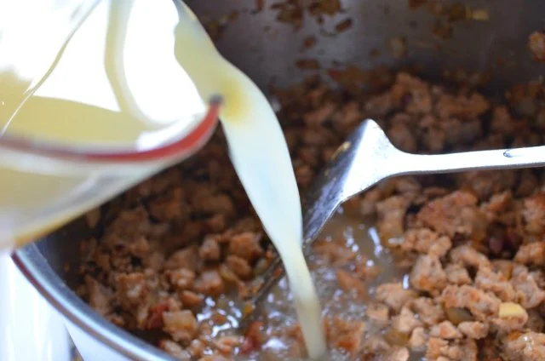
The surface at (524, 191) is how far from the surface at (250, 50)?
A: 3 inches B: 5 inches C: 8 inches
B

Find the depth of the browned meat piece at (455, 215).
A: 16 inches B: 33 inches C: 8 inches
A

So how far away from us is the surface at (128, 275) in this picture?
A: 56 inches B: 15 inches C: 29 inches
B

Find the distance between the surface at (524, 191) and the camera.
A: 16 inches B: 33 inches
A

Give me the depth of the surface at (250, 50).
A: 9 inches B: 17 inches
B

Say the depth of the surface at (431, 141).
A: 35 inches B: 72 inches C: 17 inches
C

